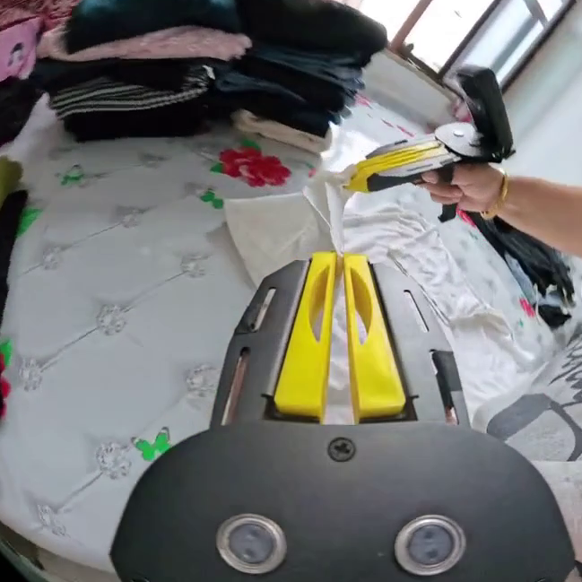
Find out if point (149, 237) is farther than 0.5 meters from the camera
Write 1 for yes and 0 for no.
0
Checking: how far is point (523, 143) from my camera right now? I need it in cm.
That's 151.4 centimeters.
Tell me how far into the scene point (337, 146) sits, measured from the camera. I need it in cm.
83.8 centimeters or so.
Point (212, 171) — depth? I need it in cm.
Close to 52.7 centimeters.
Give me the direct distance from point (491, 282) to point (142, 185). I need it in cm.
Roughly 104.0 centimeters in a straight line.
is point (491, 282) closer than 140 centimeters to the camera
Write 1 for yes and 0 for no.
1
